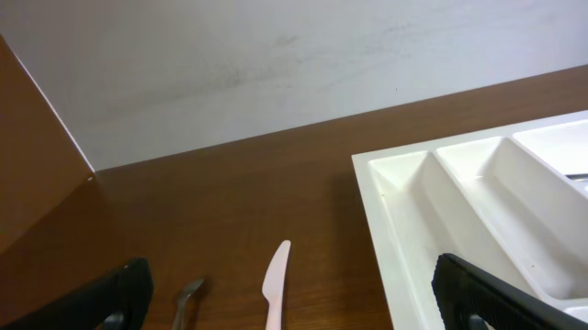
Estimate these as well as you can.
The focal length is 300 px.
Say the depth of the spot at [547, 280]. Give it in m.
It's roughly 0.237 meters from the lens.
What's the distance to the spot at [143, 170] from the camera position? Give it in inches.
Around 24.5 inches.
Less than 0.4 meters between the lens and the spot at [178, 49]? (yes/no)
no
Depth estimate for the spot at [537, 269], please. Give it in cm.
Approximately 24.6 centimeters.
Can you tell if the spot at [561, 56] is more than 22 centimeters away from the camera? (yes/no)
yes
